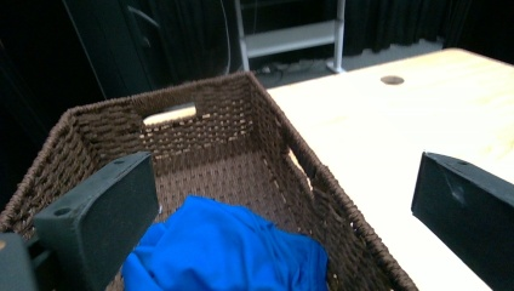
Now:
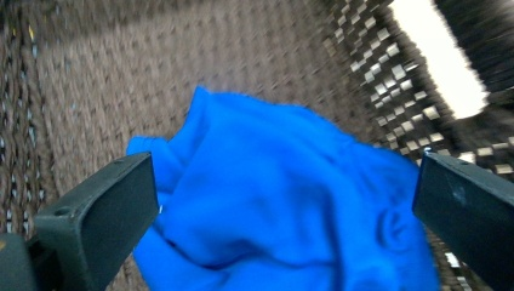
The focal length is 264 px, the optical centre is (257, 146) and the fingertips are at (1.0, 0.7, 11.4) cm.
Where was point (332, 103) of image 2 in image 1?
[274, 214]
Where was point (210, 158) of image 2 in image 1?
[183, 225]
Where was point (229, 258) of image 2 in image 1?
[184, 288]
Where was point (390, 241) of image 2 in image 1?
[296, 289]
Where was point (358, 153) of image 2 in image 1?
[276, 232]
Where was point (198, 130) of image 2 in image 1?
[180, 213]
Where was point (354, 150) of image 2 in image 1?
[272, 229]
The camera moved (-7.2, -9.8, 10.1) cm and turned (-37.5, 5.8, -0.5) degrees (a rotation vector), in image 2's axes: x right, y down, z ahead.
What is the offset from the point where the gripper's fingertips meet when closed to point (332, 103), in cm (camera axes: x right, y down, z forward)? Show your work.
In image 1: (274, 214)
Lens distortion: small
With the camera's turn undone = (274, 214) rotated by (37.5, -5.8, 0.5) degrees = (247, 34)
Shift in x = 247 - 332 = -85 px
Pixels from centre = 247 - 257 = -10 px
Depth = (focal length * move right - pixels from centre * move ahead) / shift = (264 * (-7.2) - (-10) * 10.1) / (-85) = (-1900.8 - (-101)) / (-85) = -1799.8 / (-85) = 21.2 cm
Right of the camera = (x - centre x) * depth / focal length = (332 - 257) * 21.2 / 264 = 6.0 cm
Down from the camera = (y - centre y) * depth / focal length = (103 - 146) * 21.2 / 264 = -3.5 cm
From the fingertips = (right, down, depth) - fingertips = (6.0, -3.5, 21.2) - (1.0, 0.7, 11.4) = (5.0, -4.2, 9.8) cm
Would closing now pinch that exact spot? no
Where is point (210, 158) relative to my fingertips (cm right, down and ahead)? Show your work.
In image 1: (183, 225)
Lens distortion: small
With the camera's turn undone = (183, 225) rotated by (37.5, -5.8, 0.5) degrees = (150, 44)
Shift in y = 44 - 158 = -114 px
Pixels from centre = 44 - 146 = -102 px
Depth = (focal length * move down - pixels from centre * move ahead) / shift = (264 * (-9.8) - (-102) * 10.1) / (-114) = (-2587.2 - (-1030.2)) / (-114) = -1557 / (-114) = 13.7 cm
Right of the camera = (x - centre x) * depth / focal length = (210 - 257) * 13.7 / 264 = -2.4 cm
Down from the camera = (y - centre y) * depth / focal length = (158 - 146) * 13.7 / 264 = 0.6 cm
From the fingertips = (right, down, depth) - fingertips = (-2.4, 0.6, 13.7) - (1.0, 0.7, 11.4) = (-3.4, -0.1, 2.3) cm
Would closing now pinch that exact spot? no
